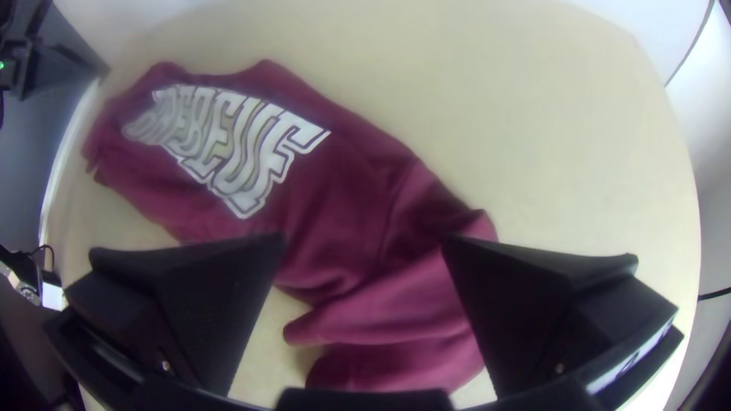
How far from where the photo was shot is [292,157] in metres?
0.155

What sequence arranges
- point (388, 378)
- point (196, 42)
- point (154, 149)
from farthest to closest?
1. point (196, 42)
2. point (154, 149)
3. point (388, 378)

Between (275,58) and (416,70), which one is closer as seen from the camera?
(416,70)

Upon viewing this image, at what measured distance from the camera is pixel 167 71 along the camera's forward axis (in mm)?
259

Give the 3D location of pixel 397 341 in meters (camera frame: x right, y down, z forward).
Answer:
(0.015, 0.078, 0.104)

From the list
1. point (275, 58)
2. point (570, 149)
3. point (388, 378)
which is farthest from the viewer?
point (275, 58)

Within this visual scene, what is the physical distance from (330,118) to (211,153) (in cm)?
10.9

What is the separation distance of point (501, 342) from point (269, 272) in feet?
0.280

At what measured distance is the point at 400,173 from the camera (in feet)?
0.510

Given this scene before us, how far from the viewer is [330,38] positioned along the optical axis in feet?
0.789

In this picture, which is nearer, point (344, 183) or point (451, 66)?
point (344, 183)

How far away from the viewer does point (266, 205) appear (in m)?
0.150

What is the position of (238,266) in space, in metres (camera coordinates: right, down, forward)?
(-0.039, 0.028, 0.069)

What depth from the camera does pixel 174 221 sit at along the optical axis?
0.154 meters

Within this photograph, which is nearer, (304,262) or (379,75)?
(304,262)

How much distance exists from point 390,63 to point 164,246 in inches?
10.37

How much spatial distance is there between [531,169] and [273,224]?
171mm

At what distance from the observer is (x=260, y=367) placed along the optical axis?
13.2 centimetres

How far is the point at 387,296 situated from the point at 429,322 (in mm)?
24

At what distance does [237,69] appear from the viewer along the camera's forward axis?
25.0cm

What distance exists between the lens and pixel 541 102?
0.572ft

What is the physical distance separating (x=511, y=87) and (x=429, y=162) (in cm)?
10.2

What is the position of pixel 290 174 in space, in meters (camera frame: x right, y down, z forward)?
(-0.045, 0.000, 0.151)
